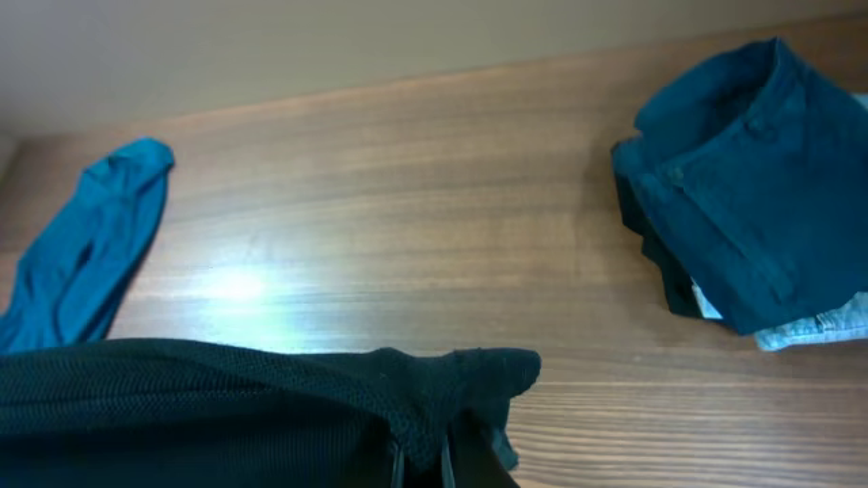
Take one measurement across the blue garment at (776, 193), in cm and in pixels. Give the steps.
True size ≈ 29.3 cm
Opposite edges: (693, 70), (847, 298)
Size in pixels = √((847 − 693)² + (298 − 70)²) = 275 px
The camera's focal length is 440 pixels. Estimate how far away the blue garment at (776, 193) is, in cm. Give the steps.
Distance from the camera = focal length × true size / size in pixels = 440 × 29.3 / 275 = 46.9 cm
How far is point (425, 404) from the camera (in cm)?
7.9
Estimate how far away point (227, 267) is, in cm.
66.9
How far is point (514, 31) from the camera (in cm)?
66.4
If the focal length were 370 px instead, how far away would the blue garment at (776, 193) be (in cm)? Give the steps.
Distance from the camera = focal length × true size / size in pixels = 370 × 29.3 / 275 = 39.4 cm
